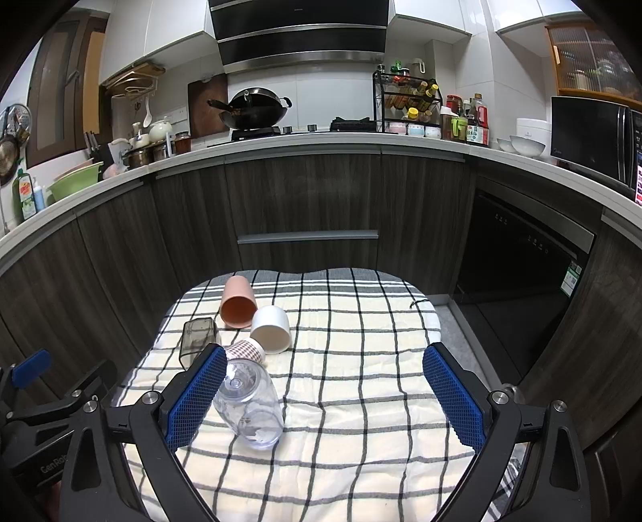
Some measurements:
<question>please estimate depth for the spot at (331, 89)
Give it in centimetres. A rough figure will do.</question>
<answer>Depth: 112 centimetres.</answer>
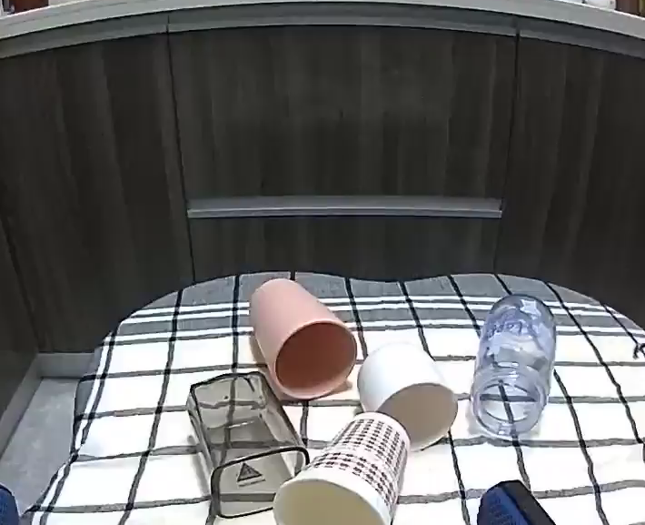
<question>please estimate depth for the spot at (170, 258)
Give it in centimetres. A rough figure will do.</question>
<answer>Depth: 106 centimetres.</answer>
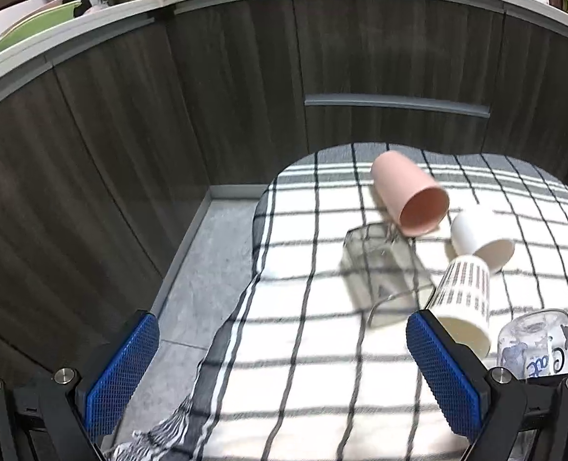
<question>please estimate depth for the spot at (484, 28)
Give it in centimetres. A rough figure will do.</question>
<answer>Depth: 54 centimetres.</answer>
